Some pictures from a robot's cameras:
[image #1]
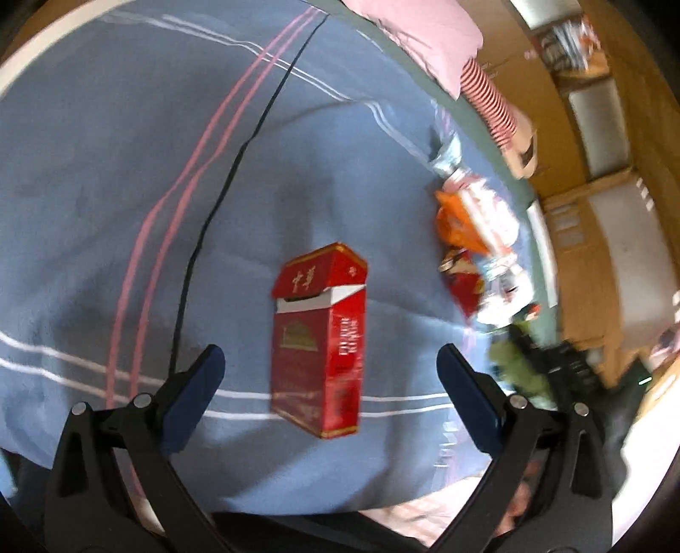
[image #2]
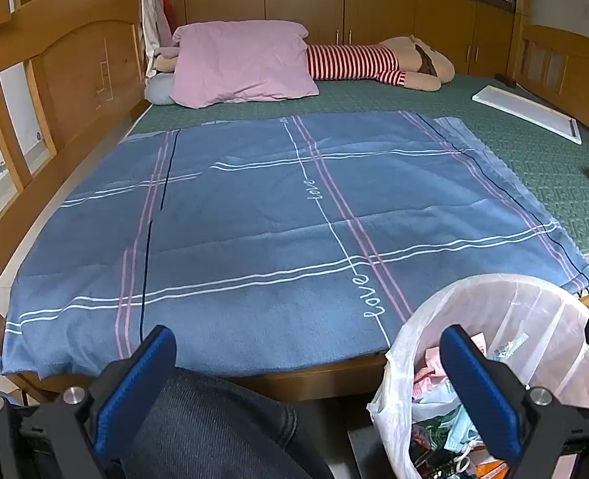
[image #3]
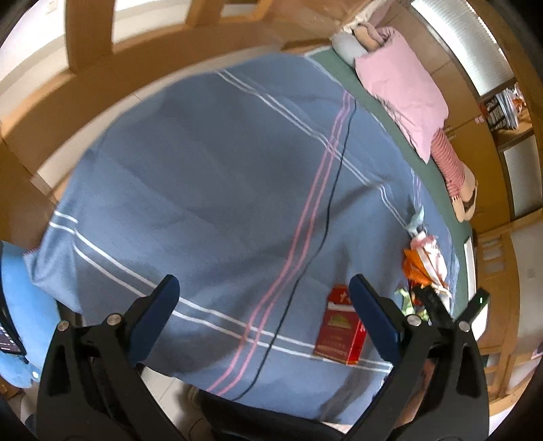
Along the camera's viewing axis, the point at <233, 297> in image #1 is 141 mm out.
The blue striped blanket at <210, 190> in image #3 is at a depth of 209 mm.
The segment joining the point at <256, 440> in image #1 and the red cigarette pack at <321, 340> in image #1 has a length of 81 mm.
